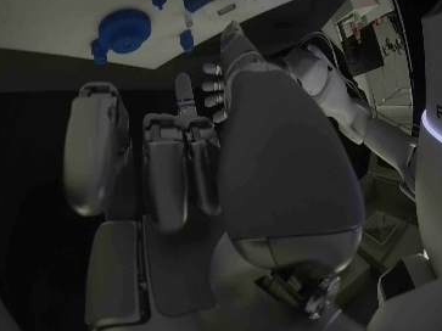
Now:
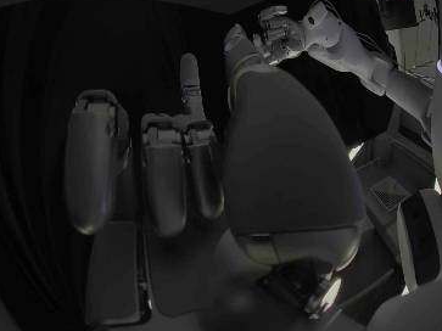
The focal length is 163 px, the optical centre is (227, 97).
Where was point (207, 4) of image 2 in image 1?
[160, 87]
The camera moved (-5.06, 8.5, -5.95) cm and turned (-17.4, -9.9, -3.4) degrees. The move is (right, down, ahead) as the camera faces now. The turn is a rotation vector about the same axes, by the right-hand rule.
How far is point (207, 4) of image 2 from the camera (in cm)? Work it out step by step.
Match in image 1: (160, 87)
Lens distortion: too large to triangulate
Depth by eye ≈ 55.0 cm
